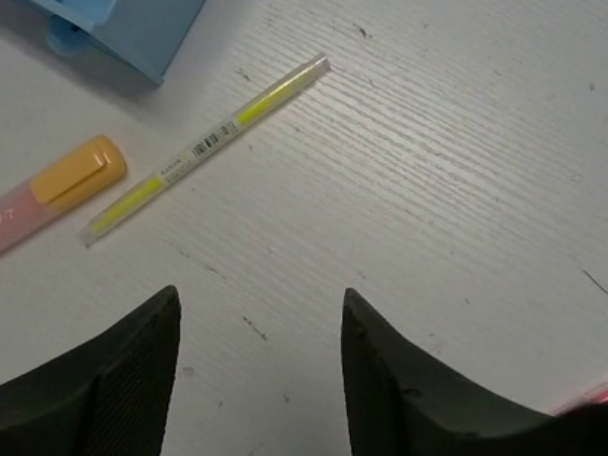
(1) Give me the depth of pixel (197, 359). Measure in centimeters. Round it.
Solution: approx. 28 centimeters
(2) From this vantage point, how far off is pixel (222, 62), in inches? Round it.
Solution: approx. 11 inches
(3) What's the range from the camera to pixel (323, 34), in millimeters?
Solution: approx. 285 millimeters
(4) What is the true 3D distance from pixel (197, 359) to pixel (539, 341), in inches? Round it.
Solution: approx. 6 inches
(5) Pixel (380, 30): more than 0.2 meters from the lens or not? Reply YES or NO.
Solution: YES
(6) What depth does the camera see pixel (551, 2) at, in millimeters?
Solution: approx. 274 millimeters
